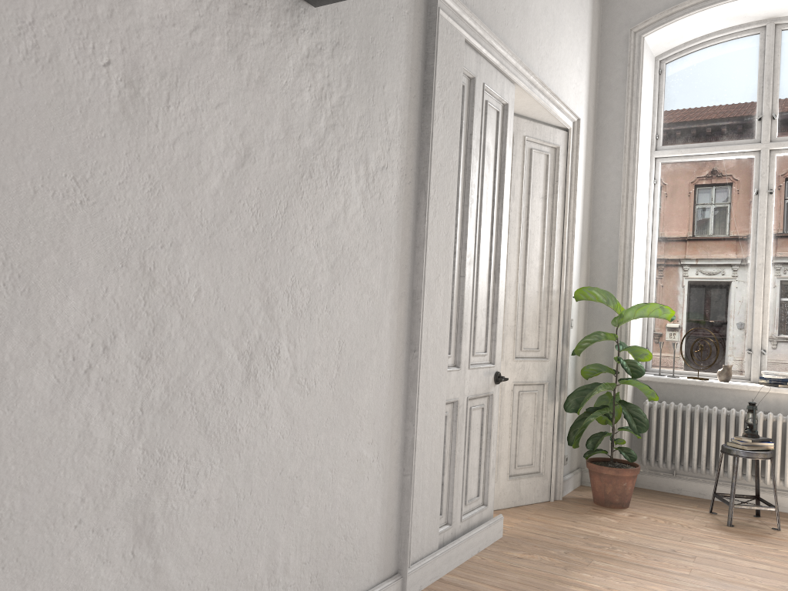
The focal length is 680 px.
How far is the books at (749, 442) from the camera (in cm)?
490.8
